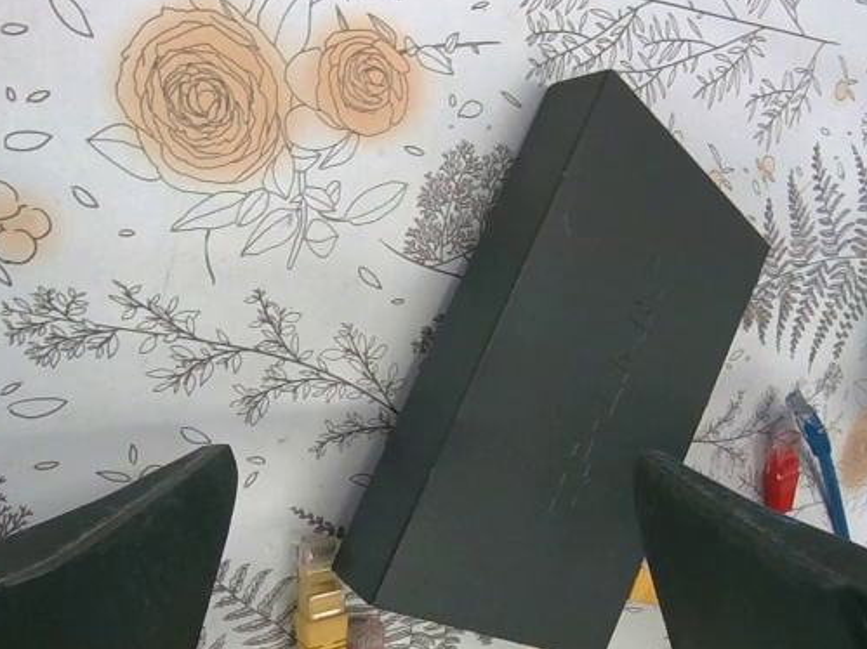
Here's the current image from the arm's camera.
The vertical direction in the picture that takes the yellow plug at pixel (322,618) to the box at pixel (577,354) is up.
The side of the image the yellow plug must move toward to reach the box at pixel (577,354) is the right.
